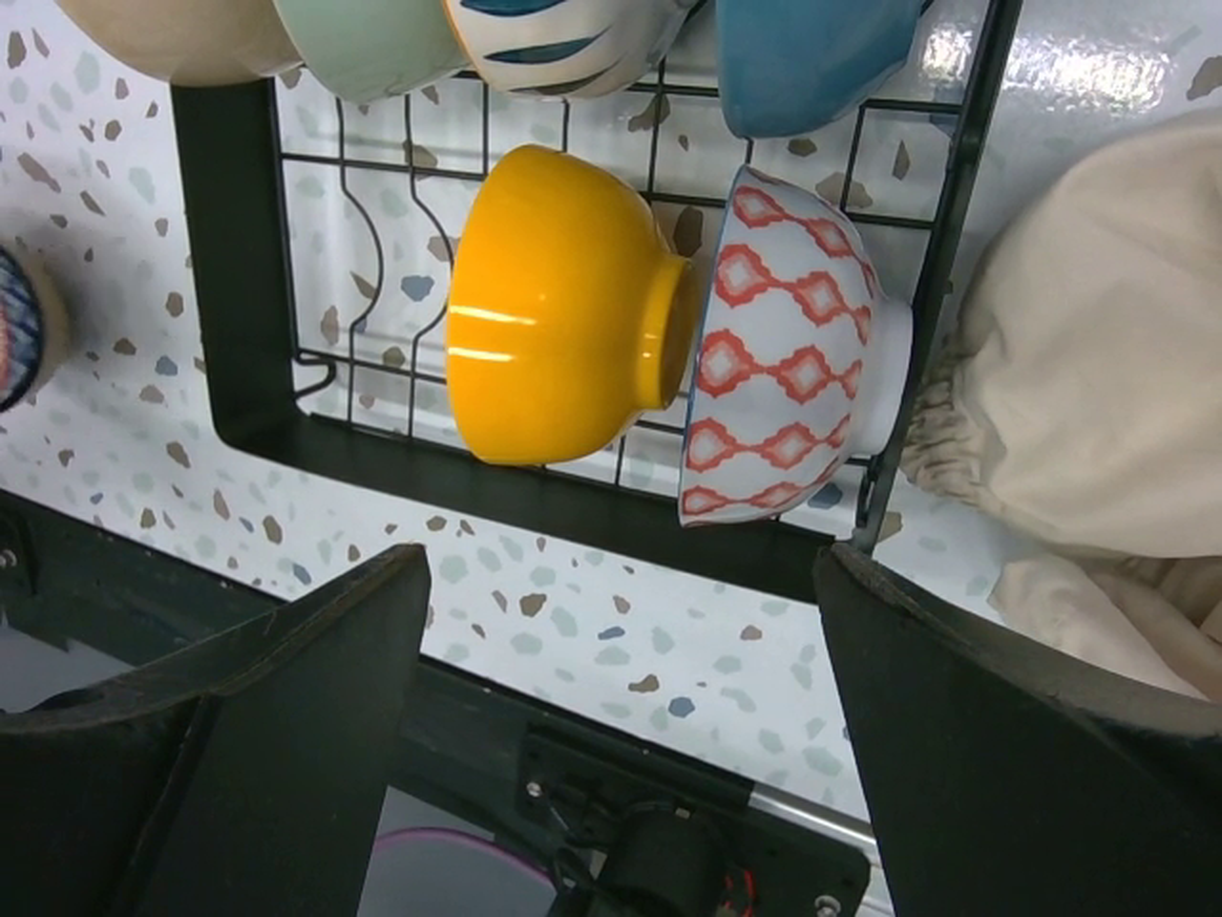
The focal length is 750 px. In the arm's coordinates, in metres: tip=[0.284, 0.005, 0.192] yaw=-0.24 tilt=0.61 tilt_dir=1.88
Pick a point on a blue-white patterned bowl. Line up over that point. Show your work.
Blue-white patterned bowl: pixel (583, 48)
Spot straight below the gripper: (701, 458)
Error right in the picture ~ -0.044 m
Error up in the picture ~ 0.105 m
Picture right, in the arm's axes = (cos(yaw), sin(yaw)) = (cos(-0.24), sin(-0.24)) = (0.971, -0.238)
Picture up, in the arm's axes = (-sin(yaw), cos(yaw)) = (0.238, 0.971)
Move = error right * picture right + error up * picture up = -0.044 * (0.971, -0.238) + 0.105 * (0.238, 0.971) = (-0.018, 0.112) m
Goal = tip + move = (0.284, 0.005) + (-0.018, 0.112) = (0.266, 0.117) m
Distance to move = sqrt((-0.018)**2 + 0.112**2) = 0.113 m
Already lined up (within 0.02 m)? 0.113 >= 0.02, so no
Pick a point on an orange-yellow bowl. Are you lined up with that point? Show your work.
Orange-yellow bowl: pixel (569, 325)
Spot straight below the gripper: (701, 458)
Error right in the picture ~ -0.045 m
Error up in the picture ~ 0.031 m
Picture right, in the arm's axes = (cos(yaw), sin(yaw)) = (cos(-0.24), sin(-0.24)) = (0.971, -0.238)
Picture up, in the arm's axes = (-sin(yaw), cos(yaw)) = (0.238, 0.971)
Move = error right * picture right + error up * picture up = -0.045 * (0.971, -0.238) + 0.031 * (0.238, 0.971) = (-0.036, 0.041) m
Goal = tip + move = (0.284, 0.005) + (-0.036, 0.041) = (0.248, 0.046) m
Distance to move = sqrt((-0.036)**2 + 0.041**2) = 0.055 m
Lined up (within 0.02 m)? 0.055 >= 0.02, so no
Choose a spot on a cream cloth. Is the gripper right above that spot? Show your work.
Cream cloth: pixel (1066, 419)
Spot straight below the gripper: (701, 458)
Error right in the picture ~ 0.096 m
Error up in the picture ~ 0.005 m
Picture right, in the arm's axes = (cos(yaw), sin(yaw)) = (cos(-0.24), sin(-0.24)) = (0.971, -0.238)
Picture up, in the arm's axes = (-sin(yaw), cos(yaw)) = (0.238, 0.971)
Move = error right * picture right + error up * picture up = 0.096 * (0.971, -0.238) + 0.005 * (0.238, 0.971) = (0.094, -0.018) m
Goal = tip + move = (0.284, 0.005) + (0.094, -0.018) = (0.378, -0.013) m
Distance to move = sqrt(0.094**2 + (-0.018)**2) = 0.096 m
Lined up (within 0.02 m)? 0.096 >= 0.02, so no
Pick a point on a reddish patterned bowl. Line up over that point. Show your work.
Reddish patterned bowl: pixel (804, 352)
Spot straight below the gripper: (701, 458)
Error right in the picture ~ 0.024 m
Error up in the picture ~ 0.029 m
Picture right, in the arm's axes = (cos(yaw), sin(yaw)) = (cos(-0.24), sin(-0.24)) = (0.971, -0.238)
Picture up, in the arm's axes = (-sin(yaw), cos(yaw)) = (0.238, 0.971)
Move = error right * picture right + error up * picture up = 0.024 * (0.971, -0.238) + 0.029 * (0.238, 0.971) = (0.030, 0.022) m
Goal = tip + move = (0.284, 0.005) + (0.030, 0.022) = (0.314, 0.027) m
Distance to move = sqrt(0.030**2 + 0.022**2) = 0.037 m
Already lined up (within 0.02 m)? 0.037 >= 0.02, so no
